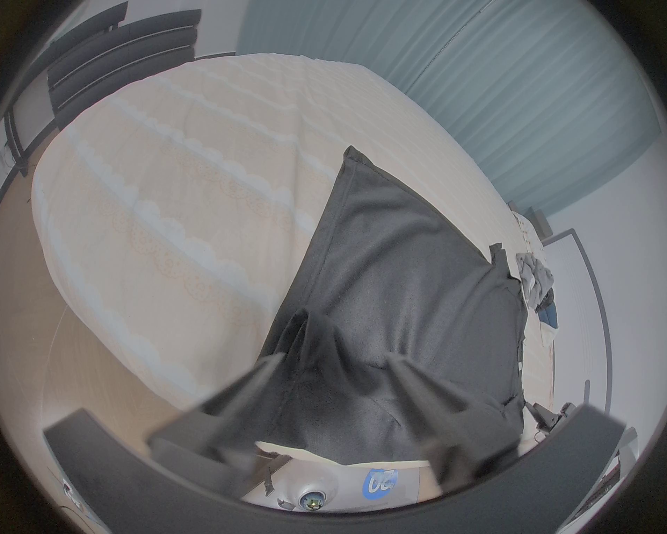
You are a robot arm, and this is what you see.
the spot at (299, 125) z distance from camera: 8 inches
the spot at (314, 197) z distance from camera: 7 inches
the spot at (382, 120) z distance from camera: 14 inches
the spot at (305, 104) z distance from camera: 9 inches
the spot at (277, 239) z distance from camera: 5 inches
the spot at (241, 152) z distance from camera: 6 inches
